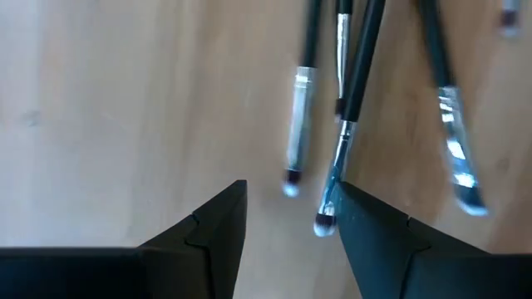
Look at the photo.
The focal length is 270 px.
Trimming the picture strip by strip from its bottom, does the silver ferrule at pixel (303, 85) survive longer than the dark handle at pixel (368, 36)?
Answer:
no
Rotate this image 180 degrees: would the silver ferrule then appear higher than the dark handle?
Answer:
yes
Which way should a virtual pan shift the view, left or right, so that the dark handle drifts toward the centre?
Answer:
right
